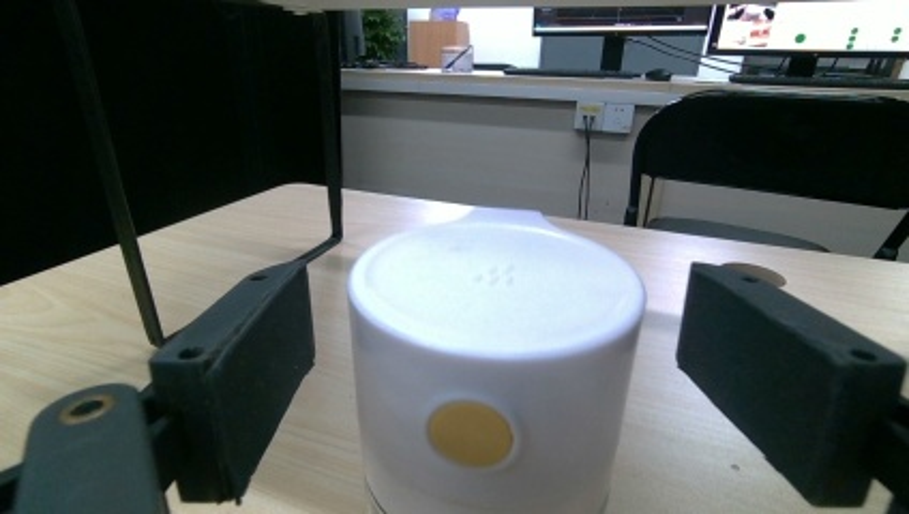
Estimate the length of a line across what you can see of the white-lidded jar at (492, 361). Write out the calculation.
Physical size ≈ 5.1 cm
Edge pixels: (354, 361), (631, 361)
Size in pixels = 631 - 354 = 277 px
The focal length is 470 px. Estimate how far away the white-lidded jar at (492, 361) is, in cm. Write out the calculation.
Depth = focal length · physical size / size in pixels = 470 · 5.1 / 277 = 8.7 cm
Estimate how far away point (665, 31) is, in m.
1.578
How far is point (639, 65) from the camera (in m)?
1.866
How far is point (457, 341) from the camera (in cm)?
7.4
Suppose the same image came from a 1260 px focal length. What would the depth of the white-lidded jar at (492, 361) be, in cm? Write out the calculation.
Depth = focal length · physical size / size in pixels = 1260 · 5.1 / 277 = 23.2 cm
